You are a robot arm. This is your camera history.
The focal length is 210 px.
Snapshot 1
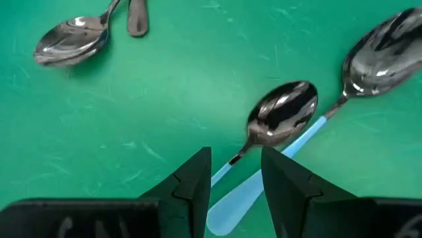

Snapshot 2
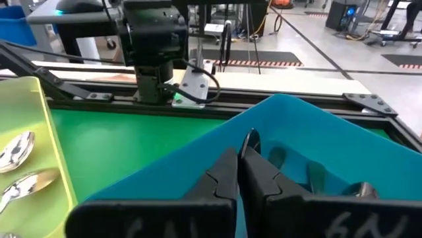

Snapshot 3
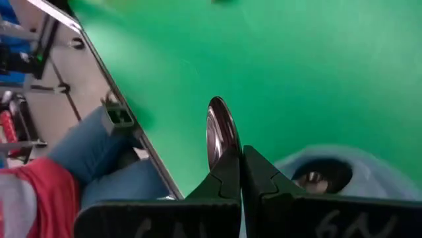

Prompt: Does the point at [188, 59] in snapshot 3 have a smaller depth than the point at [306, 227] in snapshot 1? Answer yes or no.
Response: no

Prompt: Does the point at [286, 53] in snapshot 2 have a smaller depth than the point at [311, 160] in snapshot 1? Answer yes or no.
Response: no

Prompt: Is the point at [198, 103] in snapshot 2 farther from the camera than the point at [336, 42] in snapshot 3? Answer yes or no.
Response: yes

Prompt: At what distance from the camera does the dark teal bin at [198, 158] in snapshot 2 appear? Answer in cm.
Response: 20.9

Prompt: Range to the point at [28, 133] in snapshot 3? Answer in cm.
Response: 262.5

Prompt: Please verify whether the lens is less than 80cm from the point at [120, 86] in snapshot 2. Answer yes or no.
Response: yes

